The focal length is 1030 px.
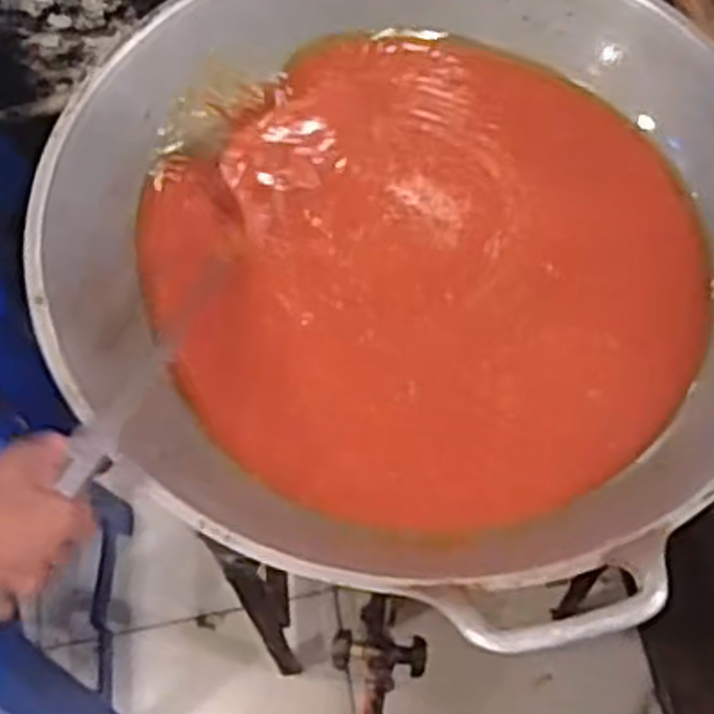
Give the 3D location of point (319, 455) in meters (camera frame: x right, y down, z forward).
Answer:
(-0.027, 0.073, 0.800)

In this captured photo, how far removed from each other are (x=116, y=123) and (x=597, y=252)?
40.7 cm

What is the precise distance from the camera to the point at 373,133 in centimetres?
89.4

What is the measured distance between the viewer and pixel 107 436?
0.66 meters

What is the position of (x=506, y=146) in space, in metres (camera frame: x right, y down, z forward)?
(0.135, -0.190, 0.899)

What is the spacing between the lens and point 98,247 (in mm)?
806

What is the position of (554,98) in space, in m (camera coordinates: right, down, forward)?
(0.183, -0.240, 0.915)

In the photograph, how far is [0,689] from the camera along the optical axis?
1.07 metres

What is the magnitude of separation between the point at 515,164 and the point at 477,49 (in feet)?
0.45

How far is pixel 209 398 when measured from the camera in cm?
79.9

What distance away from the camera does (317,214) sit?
2.775 feet

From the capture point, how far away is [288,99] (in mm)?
908

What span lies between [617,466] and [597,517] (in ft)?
0.23

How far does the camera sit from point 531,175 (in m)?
0.88

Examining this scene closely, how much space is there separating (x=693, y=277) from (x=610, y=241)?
7.6 cm

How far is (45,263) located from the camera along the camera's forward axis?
29.83 inches
